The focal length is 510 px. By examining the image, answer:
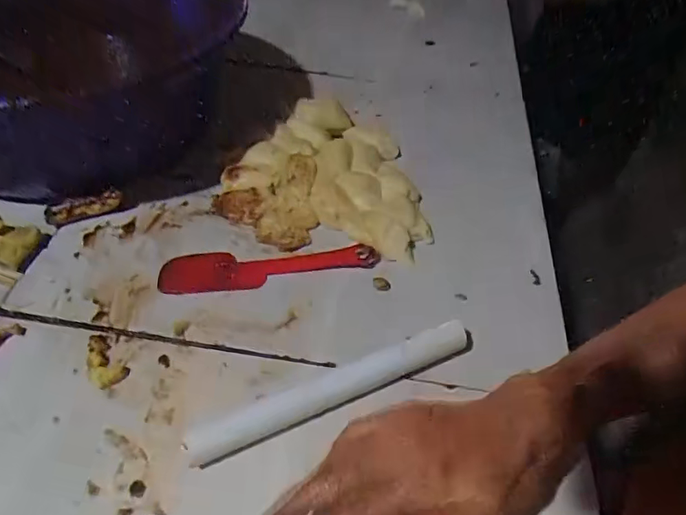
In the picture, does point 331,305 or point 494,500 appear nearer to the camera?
point 494,500

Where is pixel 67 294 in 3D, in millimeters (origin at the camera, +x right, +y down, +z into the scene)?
(-249, 33, 459)

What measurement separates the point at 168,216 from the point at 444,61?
1.682 ft

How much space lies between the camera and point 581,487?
0.353 meters

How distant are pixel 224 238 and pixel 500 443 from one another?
0.339 metres

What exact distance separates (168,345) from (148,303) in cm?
5.0

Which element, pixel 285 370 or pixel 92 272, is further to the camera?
pixel 92 272

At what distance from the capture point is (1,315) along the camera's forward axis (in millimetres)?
440

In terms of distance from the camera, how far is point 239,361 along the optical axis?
422mm

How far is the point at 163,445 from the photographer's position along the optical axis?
0.367 m

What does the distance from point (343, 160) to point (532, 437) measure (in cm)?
37.2

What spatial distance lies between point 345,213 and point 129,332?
240 millimetres

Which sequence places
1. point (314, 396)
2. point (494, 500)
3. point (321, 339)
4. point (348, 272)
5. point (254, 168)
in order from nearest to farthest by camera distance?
1. point (494, 500)
2. point (314, 396)
3. point (321, 339)
4. point (348, 272)
5. point (254, 168)

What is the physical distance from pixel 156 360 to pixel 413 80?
0.658 meters

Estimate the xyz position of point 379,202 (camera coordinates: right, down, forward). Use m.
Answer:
(0.039, -0.059, 0.541)

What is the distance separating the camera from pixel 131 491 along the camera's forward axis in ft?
1.134

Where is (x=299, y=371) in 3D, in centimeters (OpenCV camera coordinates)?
(-3.6, 9.3, 41.7)

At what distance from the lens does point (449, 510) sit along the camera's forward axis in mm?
260

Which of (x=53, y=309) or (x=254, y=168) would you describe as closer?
(x=53, y=309)

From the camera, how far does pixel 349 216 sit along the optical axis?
0.538 metres

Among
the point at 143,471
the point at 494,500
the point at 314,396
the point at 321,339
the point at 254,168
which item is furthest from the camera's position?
the point at 254,168

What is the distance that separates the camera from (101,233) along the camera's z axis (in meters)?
0.512

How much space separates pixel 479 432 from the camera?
0.289 metres
